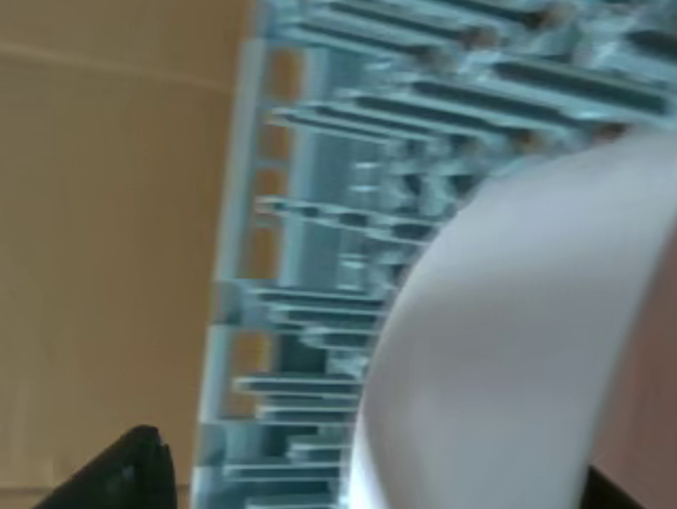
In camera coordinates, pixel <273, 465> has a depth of 454 millimeters.
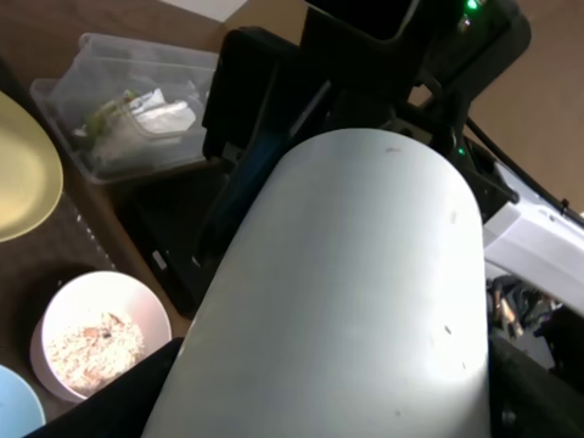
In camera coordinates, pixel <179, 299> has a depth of 490 millimeters.
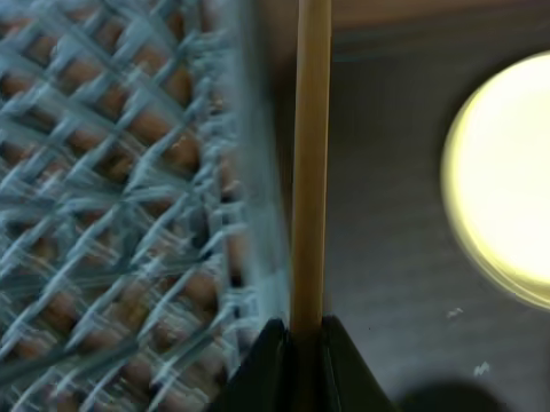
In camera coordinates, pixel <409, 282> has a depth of 267 millimeters.
